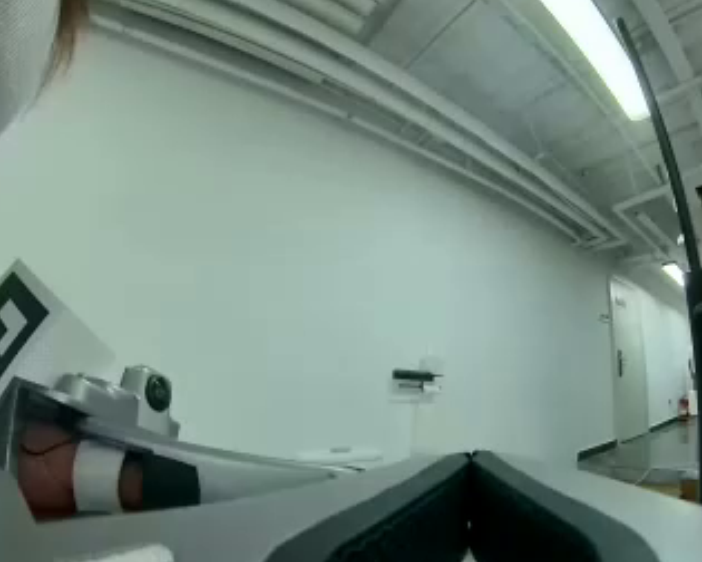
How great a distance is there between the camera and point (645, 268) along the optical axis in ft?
10.459

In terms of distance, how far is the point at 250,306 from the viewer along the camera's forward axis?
5.037 feet

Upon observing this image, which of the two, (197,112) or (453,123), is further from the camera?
(453,123)

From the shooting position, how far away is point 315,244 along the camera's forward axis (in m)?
1.736

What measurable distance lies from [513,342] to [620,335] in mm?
1971

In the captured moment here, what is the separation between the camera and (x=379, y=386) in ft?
5.480

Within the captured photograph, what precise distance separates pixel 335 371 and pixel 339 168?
3.568 ft

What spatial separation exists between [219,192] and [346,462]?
4.175 feet

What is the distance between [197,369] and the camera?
4.542 feet

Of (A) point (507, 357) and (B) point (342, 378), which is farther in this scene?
(A) point (507, 357)

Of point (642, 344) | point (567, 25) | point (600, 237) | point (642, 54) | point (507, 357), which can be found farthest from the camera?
point (642, 344)

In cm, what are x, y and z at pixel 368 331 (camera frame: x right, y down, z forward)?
(8.4, 25.3, 172.4)

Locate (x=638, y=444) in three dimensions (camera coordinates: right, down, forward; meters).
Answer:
(2.782, 1.733, 2.346)

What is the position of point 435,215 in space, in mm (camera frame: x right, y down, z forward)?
(527, -430, 2114)

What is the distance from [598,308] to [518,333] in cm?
144.3

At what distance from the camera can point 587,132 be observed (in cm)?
187.4

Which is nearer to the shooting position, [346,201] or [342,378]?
[342,378]

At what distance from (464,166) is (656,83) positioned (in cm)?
137.9

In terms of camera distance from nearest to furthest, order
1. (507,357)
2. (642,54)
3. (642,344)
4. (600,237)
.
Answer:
(642,54), (507,357), (600,237), (642,344)

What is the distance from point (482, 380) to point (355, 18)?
209.9 centimetres

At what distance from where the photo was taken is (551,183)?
204.9 centimetres

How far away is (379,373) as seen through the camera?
5.538 ft

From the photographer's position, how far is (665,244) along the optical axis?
256.4 cm
